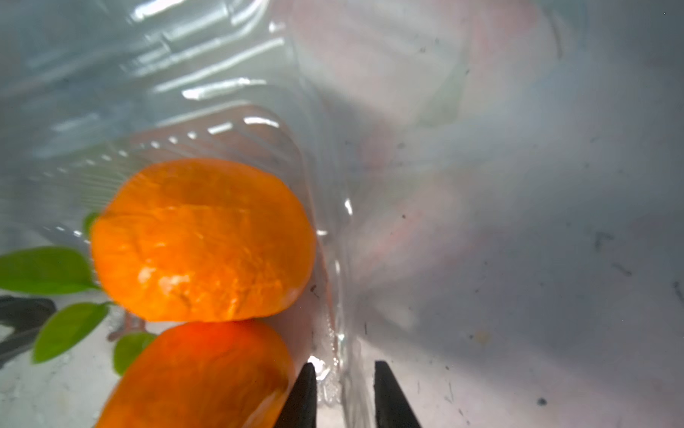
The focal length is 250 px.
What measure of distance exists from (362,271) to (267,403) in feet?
0.19

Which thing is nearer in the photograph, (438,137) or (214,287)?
(214,287)

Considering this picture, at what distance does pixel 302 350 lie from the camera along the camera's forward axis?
12.0 centimetres

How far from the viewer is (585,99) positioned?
0.10m

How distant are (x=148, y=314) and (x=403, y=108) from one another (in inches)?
4.60

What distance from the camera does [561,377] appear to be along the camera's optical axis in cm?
9.9

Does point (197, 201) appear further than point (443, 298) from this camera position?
No

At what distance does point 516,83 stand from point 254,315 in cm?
12.6

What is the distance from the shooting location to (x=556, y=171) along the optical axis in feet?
0.32

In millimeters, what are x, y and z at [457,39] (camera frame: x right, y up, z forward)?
(45, 64, 104)

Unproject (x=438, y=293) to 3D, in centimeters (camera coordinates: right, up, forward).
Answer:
(4.1, -3.2, 10.7)

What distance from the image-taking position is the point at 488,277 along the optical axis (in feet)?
0.34

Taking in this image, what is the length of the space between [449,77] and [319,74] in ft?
0.18

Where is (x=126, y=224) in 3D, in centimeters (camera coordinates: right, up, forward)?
(-6.6, -0.3, 7.7)

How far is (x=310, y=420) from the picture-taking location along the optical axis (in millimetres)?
73

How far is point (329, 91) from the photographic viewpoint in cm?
11.4

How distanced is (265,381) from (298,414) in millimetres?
23

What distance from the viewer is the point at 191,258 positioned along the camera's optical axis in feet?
0.25

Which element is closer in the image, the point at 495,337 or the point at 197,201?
the point at 197,201

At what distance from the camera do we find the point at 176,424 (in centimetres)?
7.0

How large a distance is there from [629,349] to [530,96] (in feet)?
0.31
